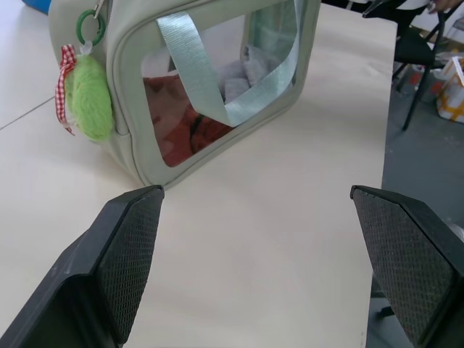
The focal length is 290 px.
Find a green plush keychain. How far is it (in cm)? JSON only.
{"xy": [83, 85], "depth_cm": 16.7}
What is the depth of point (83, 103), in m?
0.17
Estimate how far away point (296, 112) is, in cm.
36.9
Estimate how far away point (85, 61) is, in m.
0.17
